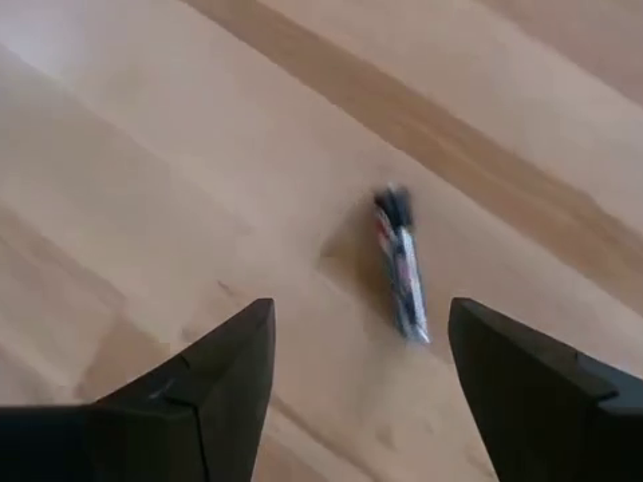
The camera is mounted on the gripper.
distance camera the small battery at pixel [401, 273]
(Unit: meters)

0.133 meters

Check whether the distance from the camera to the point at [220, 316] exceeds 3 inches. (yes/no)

Yes

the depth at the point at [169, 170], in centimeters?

14.4 centimeters

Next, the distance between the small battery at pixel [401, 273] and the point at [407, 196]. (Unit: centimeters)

2.4 centimeters

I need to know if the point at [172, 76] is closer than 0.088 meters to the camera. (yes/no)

No

